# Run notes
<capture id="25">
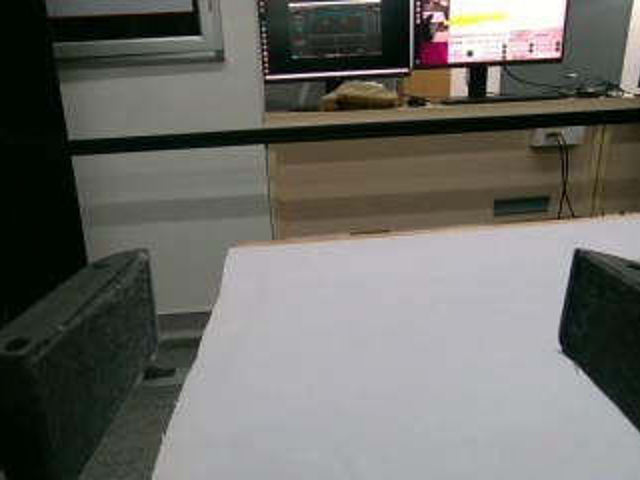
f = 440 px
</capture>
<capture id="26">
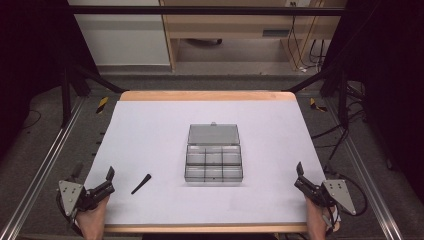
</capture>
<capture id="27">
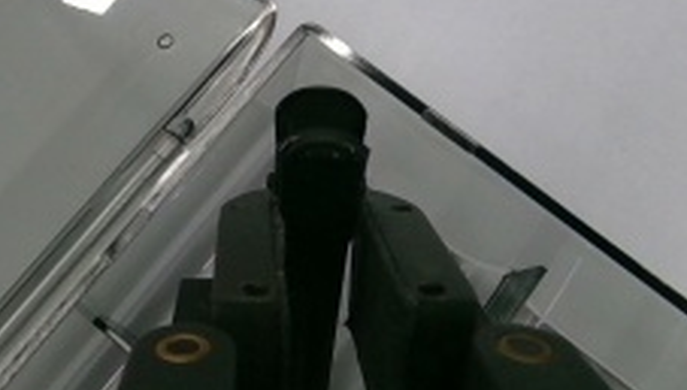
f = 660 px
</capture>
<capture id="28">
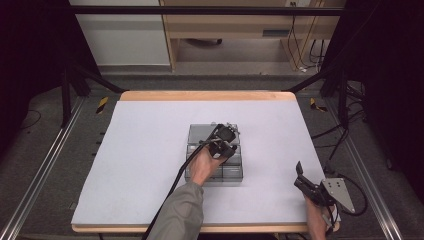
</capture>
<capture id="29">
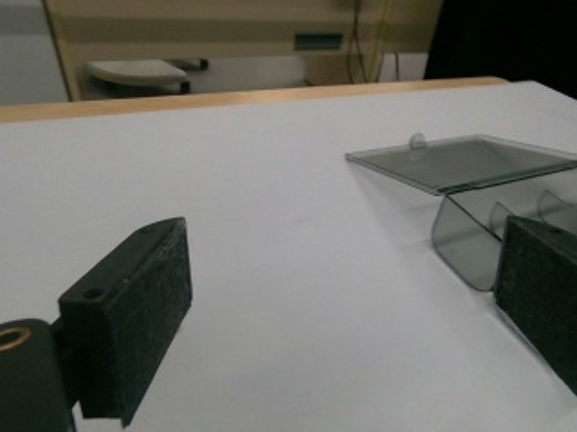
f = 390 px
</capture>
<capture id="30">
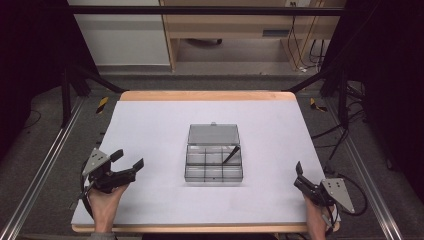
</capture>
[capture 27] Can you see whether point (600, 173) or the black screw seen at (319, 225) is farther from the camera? point (600, 173)
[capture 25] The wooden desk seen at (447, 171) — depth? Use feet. approx. 4.8 feet
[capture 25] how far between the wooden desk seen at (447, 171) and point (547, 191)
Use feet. approx. 1.2 feet
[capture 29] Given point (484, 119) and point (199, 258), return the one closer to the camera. point (199, 258)
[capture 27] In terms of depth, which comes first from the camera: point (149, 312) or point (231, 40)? point (149, 312)
